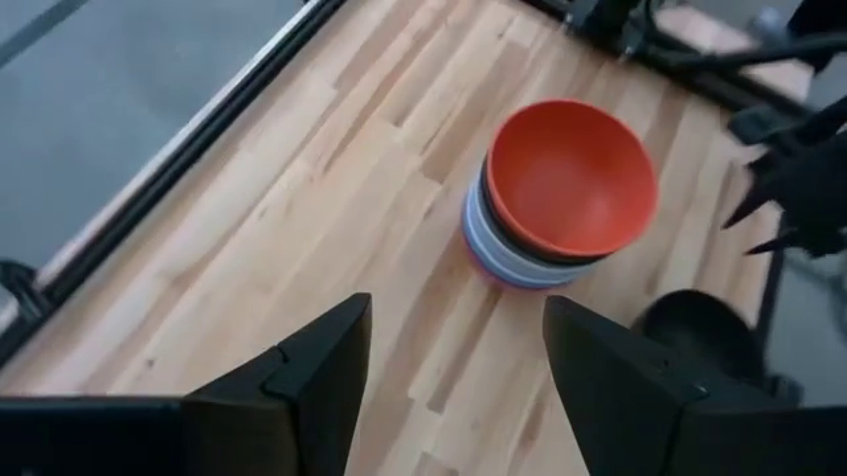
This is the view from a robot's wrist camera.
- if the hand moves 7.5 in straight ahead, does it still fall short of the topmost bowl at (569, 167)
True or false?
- true
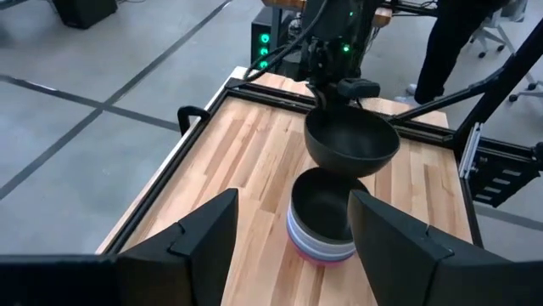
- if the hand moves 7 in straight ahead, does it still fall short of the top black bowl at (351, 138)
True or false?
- true
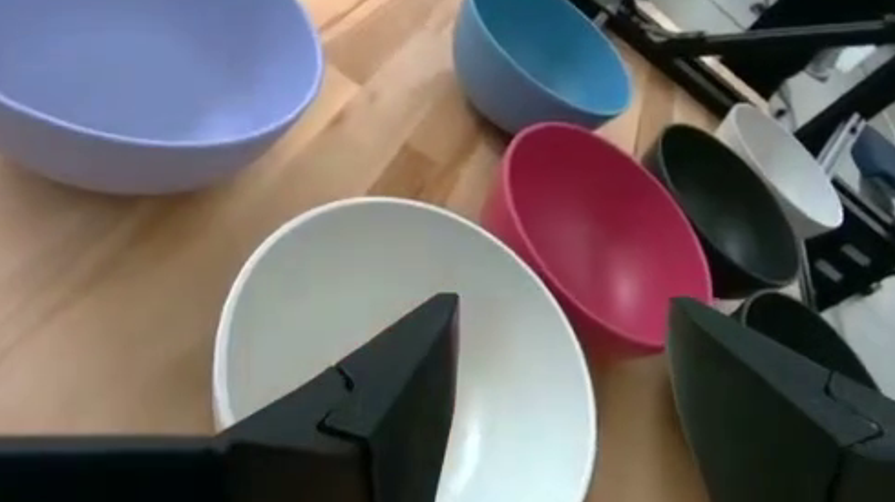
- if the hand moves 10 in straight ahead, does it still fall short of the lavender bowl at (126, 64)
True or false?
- false
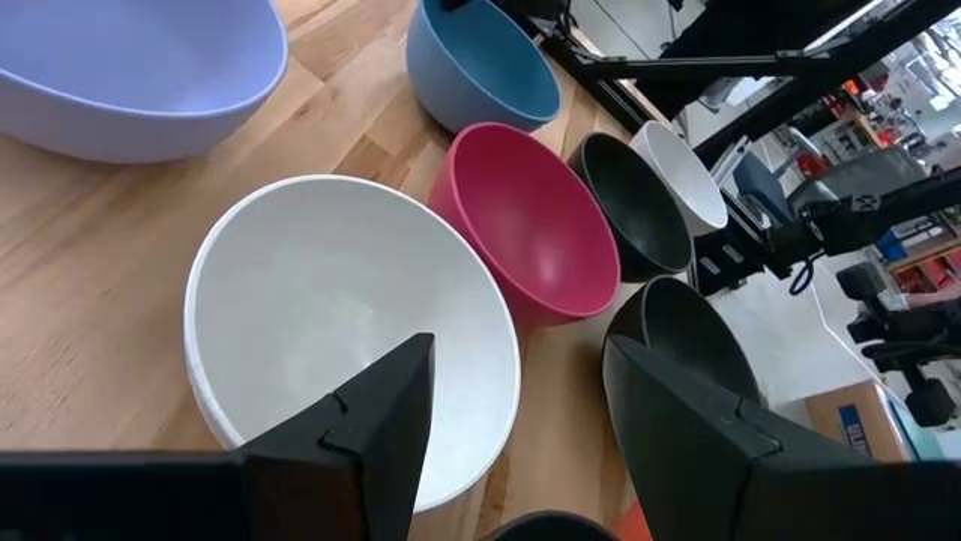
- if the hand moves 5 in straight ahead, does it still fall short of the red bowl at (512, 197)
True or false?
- true
